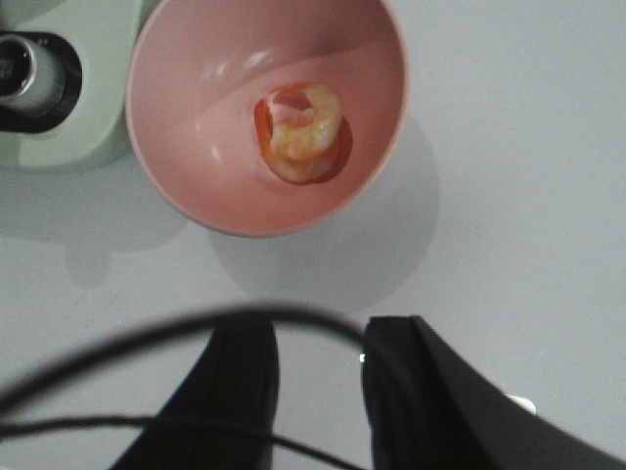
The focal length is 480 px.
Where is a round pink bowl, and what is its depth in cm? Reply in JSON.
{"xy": [209, 58], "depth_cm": 26.3}
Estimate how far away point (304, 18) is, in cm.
25.7
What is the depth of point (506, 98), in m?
0.261
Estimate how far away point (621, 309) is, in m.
0.242
